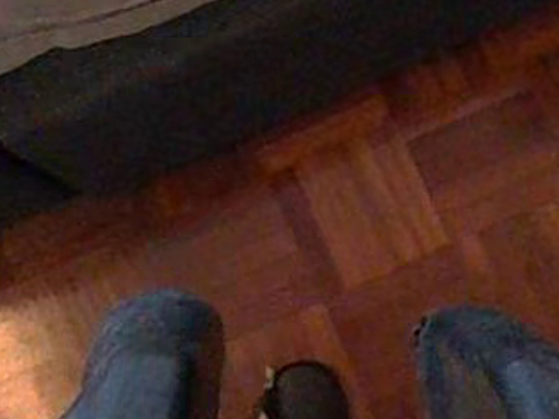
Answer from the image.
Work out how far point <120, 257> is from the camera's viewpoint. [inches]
27 inches

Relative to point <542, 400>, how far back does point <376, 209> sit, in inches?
24 inches

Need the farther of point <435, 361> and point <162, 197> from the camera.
point <162, 197>

